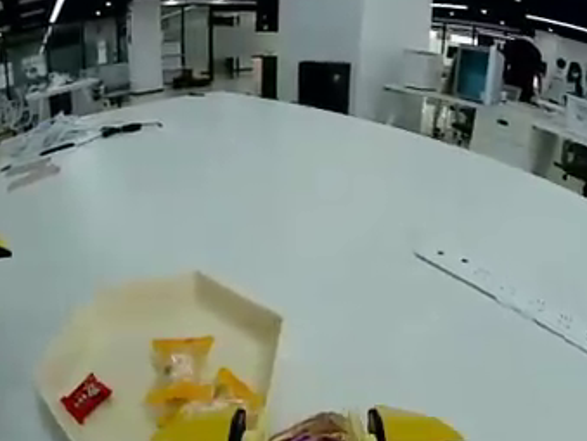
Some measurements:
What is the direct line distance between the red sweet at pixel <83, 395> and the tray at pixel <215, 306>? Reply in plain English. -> ~0.155 m
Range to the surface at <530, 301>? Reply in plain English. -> Depth: 0.367 m.
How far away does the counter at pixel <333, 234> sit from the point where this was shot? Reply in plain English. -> About 0.505 m from the camera.
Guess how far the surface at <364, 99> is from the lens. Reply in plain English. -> Approximately 2.857 m.
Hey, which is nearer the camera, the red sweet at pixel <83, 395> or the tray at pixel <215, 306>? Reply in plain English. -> I'd say the red sweet.
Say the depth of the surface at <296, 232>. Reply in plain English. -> Somewhere near 0.507 m.
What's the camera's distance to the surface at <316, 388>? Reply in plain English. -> That's 0.275 m.
